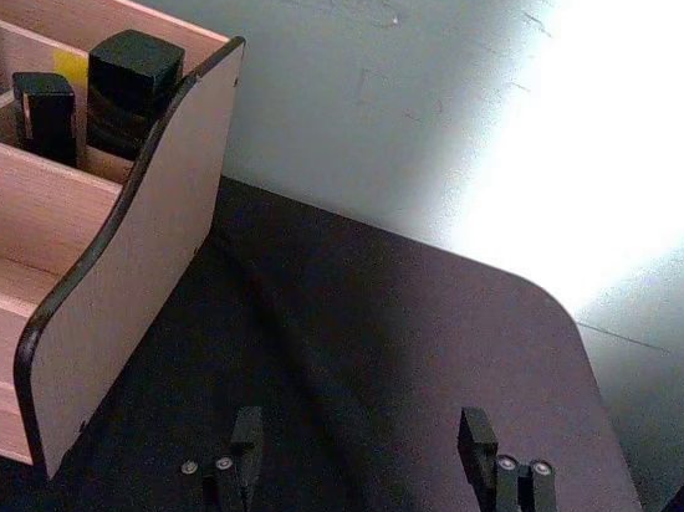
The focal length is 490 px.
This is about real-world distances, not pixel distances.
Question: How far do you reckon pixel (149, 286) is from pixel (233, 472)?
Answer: Looks like 14.4 centimetres.

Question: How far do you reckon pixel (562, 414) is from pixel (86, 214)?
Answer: Looks like 31.3 centimetres.

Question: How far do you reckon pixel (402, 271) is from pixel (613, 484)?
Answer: Looks like 19.8 centimetres.

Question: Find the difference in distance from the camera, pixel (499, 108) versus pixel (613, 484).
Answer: 6.3 centimetres farther.

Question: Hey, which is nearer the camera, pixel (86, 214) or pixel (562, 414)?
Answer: Should be pixel (86, 214).

